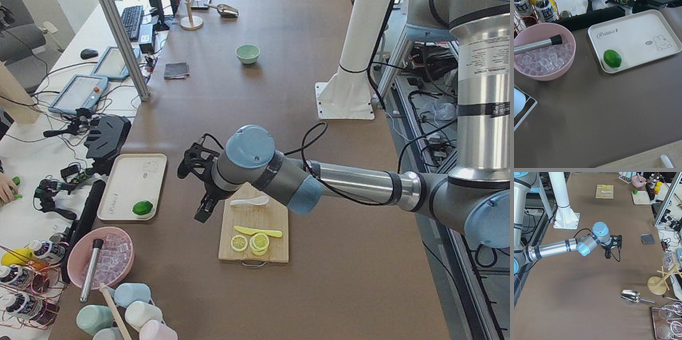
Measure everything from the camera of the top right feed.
> How far away does pixel (555,84) sit from the point where this was shot? Tell me briefly.
The camera is separated from pixel (555,84) by 54.9 centimetres.
> What's the camera's distance to pixel (572,140)? Tell me briefly.
By my estimate, pixel (572,140) is 47.3 centimetres from the camera.
> Depth of pixel (658,18) from the viewer? Tell me briefly.
The photo places pixel (658,18) at a depth of 67.6 centimetres.
> Can you tell how far the pink ice bowl at pixel (542,50) is from the camera? Answer in a sentence.
The pink ice bowl at pixel (542,50) sits 52.3 centimetres from the camera.
> Give me the depth of pixel (584,26). Answer in a sentence.
From where the picture was taken, pixel (584,26) is about 66.1 centimetres away.
> Now find how far the pink ice bowl at pixel (542,50) is from pixel (658,18). Answer in a sentence.
The Euclidean distance from pixel (658,18) to the pink ice bowl at pixel (542,50) measures 47.8 centimetres.
> Tell me the distance from the camera to pixel (673,100). Tell me briefly.
The camera is separated from pixel (673,100) by 52.8 centimetres.
> Pixel (537,41) is how far from the camera? Tell me briefly.
The camera is separated from pixel (537,41) by 50.7 centimetres.
